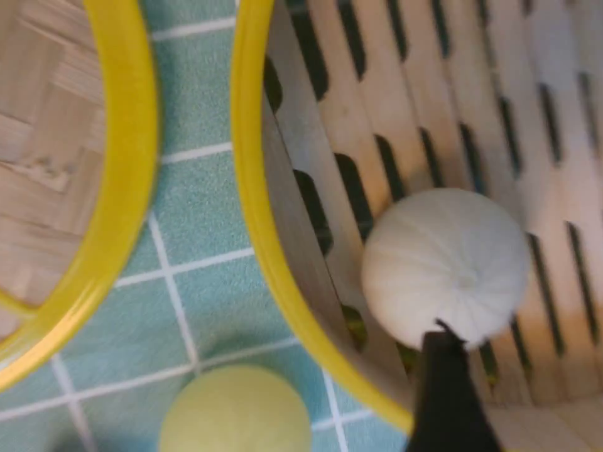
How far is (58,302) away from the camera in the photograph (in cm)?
19.5

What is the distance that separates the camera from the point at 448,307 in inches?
6.36

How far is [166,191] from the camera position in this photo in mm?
207

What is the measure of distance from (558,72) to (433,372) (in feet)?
0.391

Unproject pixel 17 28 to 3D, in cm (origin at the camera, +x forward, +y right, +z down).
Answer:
(16.4, -7.9, -5.5)

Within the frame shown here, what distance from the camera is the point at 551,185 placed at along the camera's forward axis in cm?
18.4

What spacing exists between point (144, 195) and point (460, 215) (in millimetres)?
101

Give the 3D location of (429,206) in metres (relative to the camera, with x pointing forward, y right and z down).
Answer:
(0.167, 0.038, -0.006)

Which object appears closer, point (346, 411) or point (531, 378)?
point (531, 378)

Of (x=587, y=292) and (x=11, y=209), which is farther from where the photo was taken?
(x=587, y=292)

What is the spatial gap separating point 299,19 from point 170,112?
57mm

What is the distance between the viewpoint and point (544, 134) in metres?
0.180

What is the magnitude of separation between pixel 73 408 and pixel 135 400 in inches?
0.91

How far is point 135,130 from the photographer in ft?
0.595

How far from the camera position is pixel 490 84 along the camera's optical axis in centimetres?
17.3

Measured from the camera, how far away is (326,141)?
0.585ft

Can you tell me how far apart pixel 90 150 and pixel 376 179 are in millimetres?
90

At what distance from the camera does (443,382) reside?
0.094 meters

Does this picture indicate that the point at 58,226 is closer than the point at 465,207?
No

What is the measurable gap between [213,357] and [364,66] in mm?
125

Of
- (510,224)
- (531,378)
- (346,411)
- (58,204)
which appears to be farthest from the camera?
(346,411)

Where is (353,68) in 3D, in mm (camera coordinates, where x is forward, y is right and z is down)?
(172, 16, -48)

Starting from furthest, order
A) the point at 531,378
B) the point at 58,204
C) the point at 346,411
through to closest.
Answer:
the point at 346,411
the point at 531,378
the point at 58,204
